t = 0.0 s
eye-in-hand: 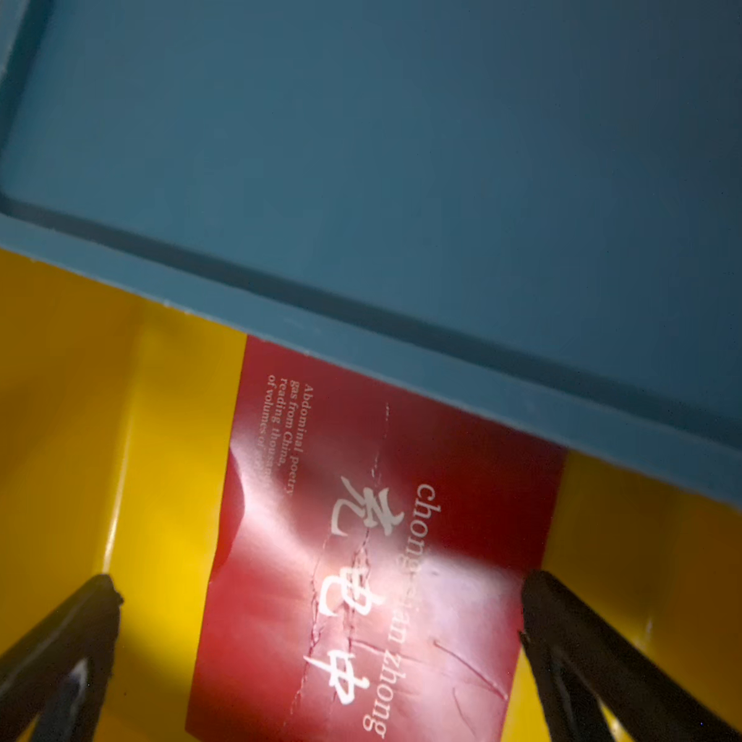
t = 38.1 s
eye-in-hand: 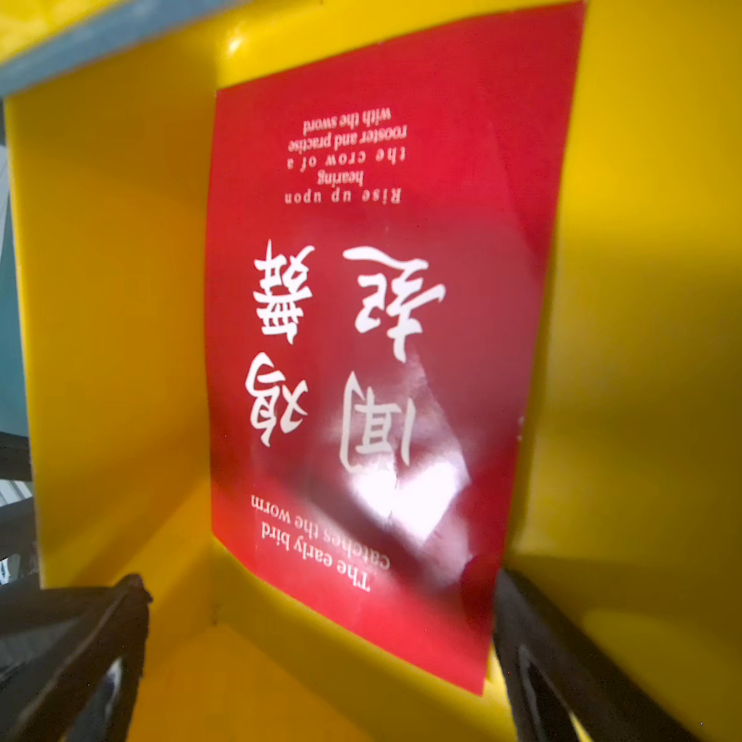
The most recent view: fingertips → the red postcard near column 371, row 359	5.4 cm
